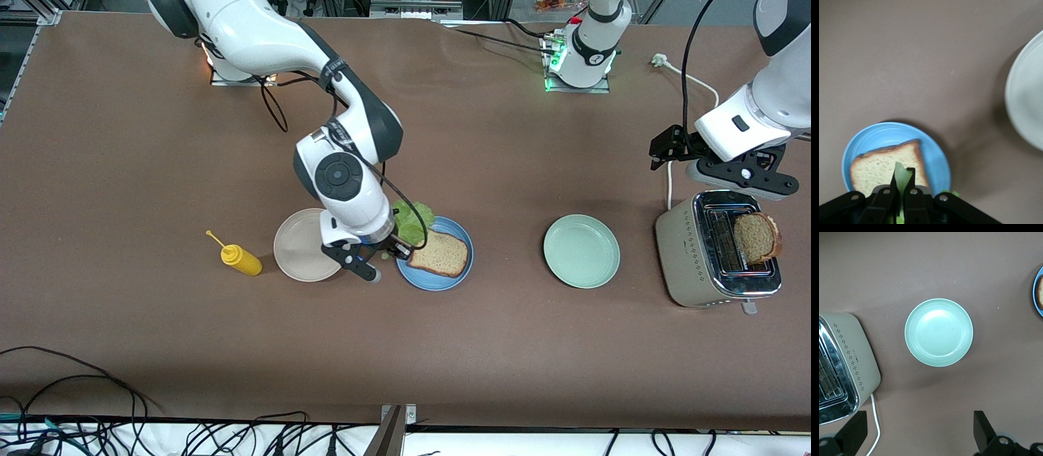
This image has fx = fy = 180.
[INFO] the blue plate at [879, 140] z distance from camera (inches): 12.6
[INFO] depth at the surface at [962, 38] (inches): 11.4
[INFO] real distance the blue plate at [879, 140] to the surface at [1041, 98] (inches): 10.7
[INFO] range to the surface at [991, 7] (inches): 10.9
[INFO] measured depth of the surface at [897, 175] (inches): 5.4
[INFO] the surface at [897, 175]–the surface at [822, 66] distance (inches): 11.2
